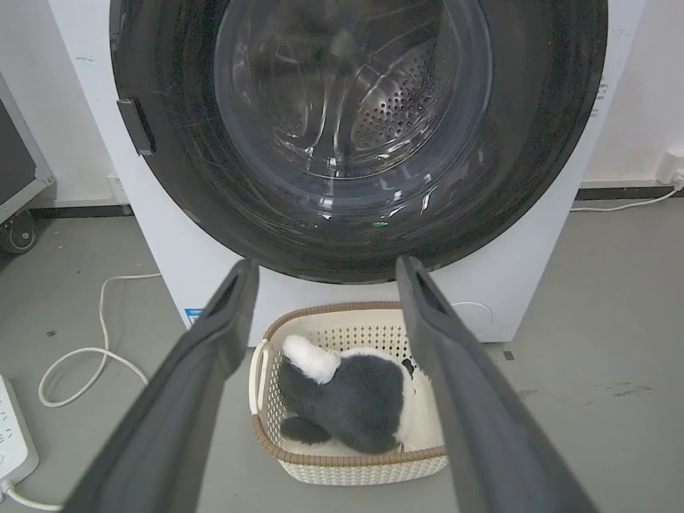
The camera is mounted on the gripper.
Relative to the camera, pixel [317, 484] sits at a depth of 51 centimeters.
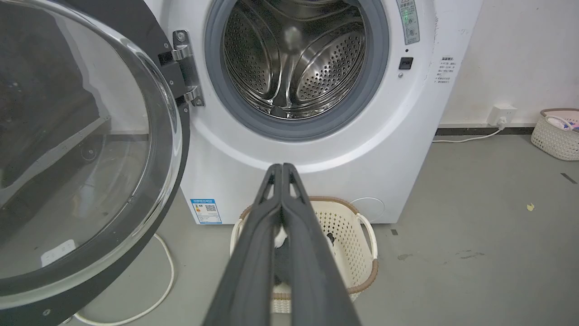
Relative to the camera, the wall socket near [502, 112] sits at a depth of 96 centimeters.
